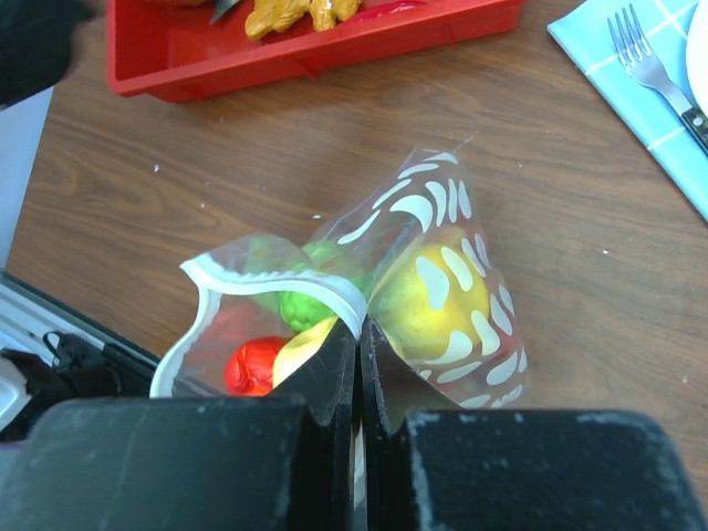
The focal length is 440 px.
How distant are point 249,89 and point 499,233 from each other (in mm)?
325

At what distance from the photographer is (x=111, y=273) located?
564 mm

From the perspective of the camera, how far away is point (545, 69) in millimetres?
392

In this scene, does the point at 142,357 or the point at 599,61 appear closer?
the point at 599,61

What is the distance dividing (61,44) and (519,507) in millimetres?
318

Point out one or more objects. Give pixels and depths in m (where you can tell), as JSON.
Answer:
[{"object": "zipper", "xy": [266, 278]}, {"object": "fork", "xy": [647, 61], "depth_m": 0.359}]

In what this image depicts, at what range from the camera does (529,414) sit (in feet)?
0.109

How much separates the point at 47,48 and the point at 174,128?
30.3cm

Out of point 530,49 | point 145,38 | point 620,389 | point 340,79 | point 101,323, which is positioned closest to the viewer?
point 620,389

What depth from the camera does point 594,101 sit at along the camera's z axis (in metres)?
0.378

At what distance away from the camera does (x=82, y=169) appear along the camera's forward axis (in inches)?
23.12

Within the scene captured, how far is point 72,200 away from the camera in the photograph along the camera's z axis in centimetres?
59.2

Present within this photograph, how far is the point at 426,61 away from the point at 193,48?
0.291 meters

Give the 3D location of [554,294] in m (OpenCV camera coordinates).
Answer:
(0.171, 0.020, 0.386)

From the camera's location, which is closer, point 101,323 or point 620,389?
point 620,389

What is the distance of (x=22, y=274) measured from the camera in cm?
62.3

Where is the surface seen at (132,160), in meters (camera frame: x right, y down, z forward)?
(-0.297, -0.144, 0.557)

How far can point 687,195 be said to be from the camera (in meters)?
0.349
